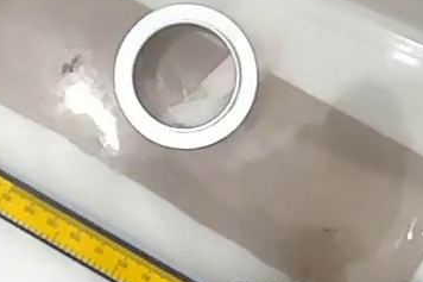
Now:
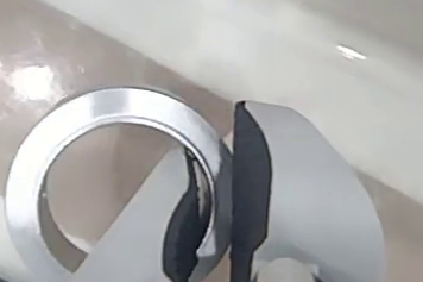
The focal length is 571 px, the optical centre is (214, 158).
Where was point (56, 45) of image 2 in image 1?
[79, 0]
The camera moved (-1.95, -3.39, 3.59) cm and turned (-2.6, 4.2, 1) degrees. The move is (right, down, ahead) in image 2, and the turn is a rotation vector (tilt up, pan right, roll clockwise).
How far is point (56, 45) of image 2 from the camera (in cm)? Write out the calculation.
In image 1: (79, 0)
Lens distortion: small
With the camera's turn undone = (79, 0) rotated by (2.6, -4.2, -1) degrees = (29, -29)
Disparity in y = -29 - 45 = -74 px
Pixels from centre = -29 - 158 = -187 px
Depth = (focal length · move down - pixels from centre · move ahead) / disparity = (571 · (-3.39) - (-187) · 3.59) / (-74) = (-1935.69 - (-671.33)) / (-74) = -1264.36 / (-74) = 17.1 cm
